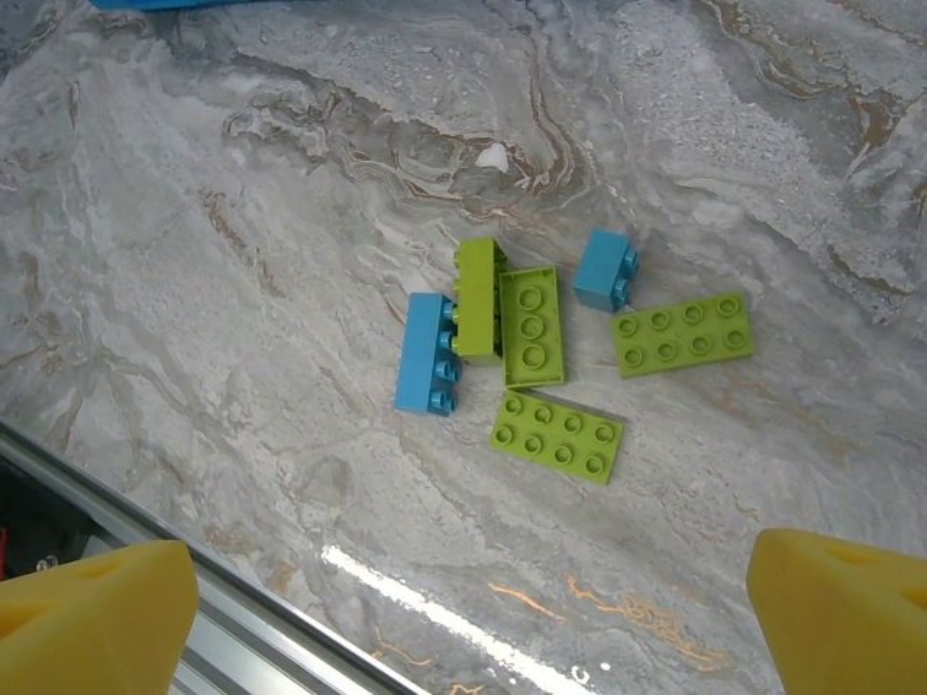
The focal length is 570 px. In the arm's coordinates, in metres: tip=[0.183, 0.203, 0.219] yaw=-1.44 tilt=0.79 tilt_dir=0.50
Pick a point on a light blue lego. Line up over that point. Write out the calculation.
Light blue lego: at (429, 365)
Going straight down, the gripper lands at: (610, 526)
Offset right in the picture ≈ -0.082 m
Offset up in the picture ≈ 0.082 m
Picture right, in the arm's axes = (cos(yaw), sin(yaw)) = (cos(-1.44), sin(-1.44)) = (0.130, -0.991)
Picture up, in the arm's axes = (-sin(yaw), cos(yaw)) = (0.991, 0.130)
Move = offset right × picture right + offset up × picture up = -0.082 × (0.130, -0.991) + 0.082 × (0.991, 0.130) = (0.071, 0.092) m
Target = tip + move = (0.183, 0.203) + (0.071, 0.092) = (0.254, 0.295) m
Length of the move = √(0.071² + 0.092²) = 0.116 m
Lined up before moving (within 0.02 m)? 0.116 ≥ 0.02, so no
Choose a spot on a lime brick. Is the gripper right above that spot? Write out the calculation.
Lime brick: at (687, 333)
Going straight down, the gripper lands at: (610, 526)
Offset right in the picture ≈ 0.045 m
Offset up in the picture ≈ 0.091 m
Picture right, in the arm's axes = (cos(yaw), sin(yaw)) = (cos(-1.44), sin(-1.44)) = (0.130, -0.991)
Picture up, in the arm's axes = (-sin(yaw), cos(yaw)) = (0.991, 0.130)
Move = offset right × picture right + offset up × picture up = 0.045 × (0.130, -0.991) + 0.091 × (0.991, 0.130) = (0.096, -0.033) m
Target = tip + move = (0.183, 0.203) + (0.096, -0.033) = (0.279, 0.170) m
Length of the move = √(0.096² + (-0.033)²) = 0.102 m
Lined up (within 0.02 m)? 0.102 ≥ 0.02, so no
